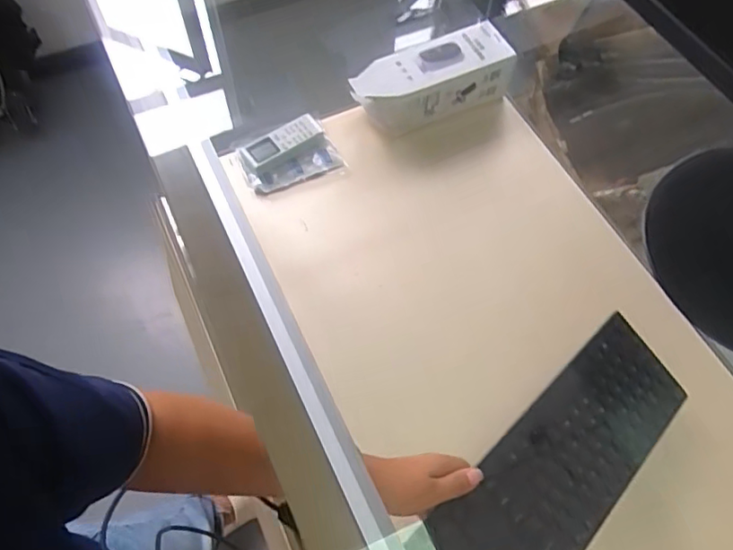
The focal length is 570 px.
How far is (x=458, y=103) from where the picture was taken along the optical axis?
34.34 inches

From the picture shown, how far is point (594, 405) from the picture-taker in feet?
1.94

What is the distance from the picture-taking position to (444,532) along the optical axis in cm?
47.5

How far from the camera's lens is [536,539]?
1.664 ft

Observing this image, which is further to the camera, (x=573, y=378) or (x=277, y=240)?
(x=277, y=240)

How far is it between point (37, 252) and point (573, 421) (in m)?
1.86

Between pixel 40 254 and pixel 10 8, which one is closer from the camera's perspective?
pixel 10 8

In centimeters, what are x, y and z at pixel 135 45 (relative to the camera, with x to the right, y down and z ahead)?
(-101.4, -100.3, 249.6)

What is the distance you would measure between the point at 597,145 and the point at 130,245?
147.0 centimetres

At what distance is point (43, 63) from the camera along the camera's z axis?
170.6 centimetres

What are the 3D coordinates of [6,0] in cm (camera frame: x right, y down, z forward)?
(-98.0, -74.7, 154.8)

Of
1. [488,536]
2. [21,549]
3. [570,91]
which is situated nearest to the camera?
[21,549]

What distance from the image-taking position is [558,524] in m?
0.52

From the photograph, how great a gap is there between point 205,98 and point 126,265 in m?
1.04

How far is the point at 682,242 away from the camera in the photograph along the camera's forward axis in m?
0.46

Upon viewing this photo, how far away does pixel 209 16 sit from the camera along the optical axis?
214.6cm

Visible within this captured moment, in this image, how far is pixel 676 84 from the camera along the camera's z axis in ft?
4.76

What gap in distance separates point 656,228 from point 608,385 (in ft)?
0.71

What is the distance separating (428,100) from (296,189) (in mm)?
233

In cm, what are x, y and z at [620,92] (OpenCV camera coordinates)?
(64.9, -46.5, 149.0)

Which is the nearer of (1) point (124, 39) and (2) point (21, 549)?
(2) point (21, 549)

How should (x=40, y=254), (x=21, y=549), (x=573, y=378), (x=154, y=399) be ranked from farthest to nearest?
(x=40, y=254) → (x=573, y=378) → (x=154, y=399) → (x=21, y=549)

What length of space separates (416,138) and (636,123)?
0.89m
